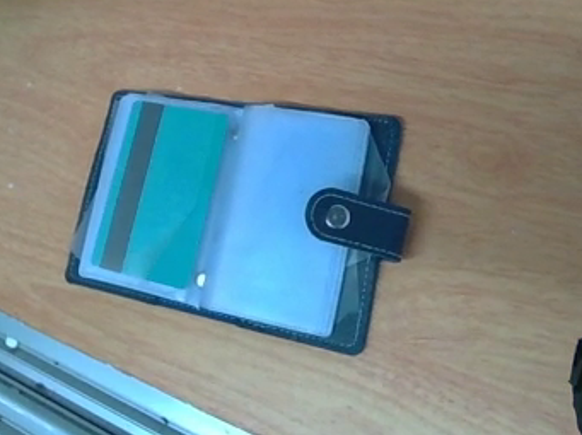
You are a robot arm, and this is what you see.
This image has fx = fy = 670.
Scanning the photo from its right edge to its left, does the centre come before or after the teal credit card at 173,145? Before.
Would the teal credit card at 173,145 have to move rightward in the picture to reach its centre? Yes.
